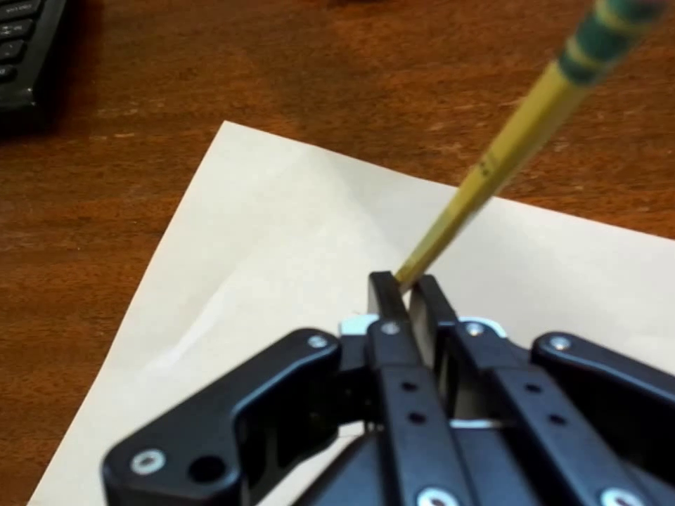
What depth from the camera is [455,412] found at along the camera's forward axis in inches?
5.12

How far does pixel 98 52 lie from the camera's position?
0.32 m

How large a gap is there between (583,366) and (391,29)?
9.06 inches

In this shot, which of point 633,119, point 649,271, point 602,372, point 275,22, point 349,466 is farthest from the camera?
point 275,22

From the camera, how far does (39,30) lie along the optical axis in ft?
0.98

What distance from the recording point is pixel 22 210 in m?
0.28

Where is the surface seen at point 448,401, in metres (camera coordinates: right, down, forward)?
(0.028, 0.038, 0.132)

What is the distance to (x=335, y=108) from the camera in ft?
0.90

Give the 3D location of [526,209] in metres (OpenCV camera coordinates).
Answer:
(0.084, -0.019, 0.235)

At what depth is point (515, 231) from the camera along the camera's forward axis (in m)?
0.23

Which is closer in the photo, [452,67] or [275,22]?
[452,67]

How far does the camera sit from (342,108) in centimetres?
27.3

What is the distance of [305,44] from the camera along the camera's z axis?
29.5cm

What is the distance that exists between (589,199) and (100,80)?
0.915ft

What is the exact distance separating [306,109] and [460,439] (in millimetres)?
217

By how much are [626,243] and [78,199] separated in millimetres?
269

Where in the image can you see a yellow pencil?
(500,154)

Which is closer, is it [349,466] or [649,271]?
[349,466]
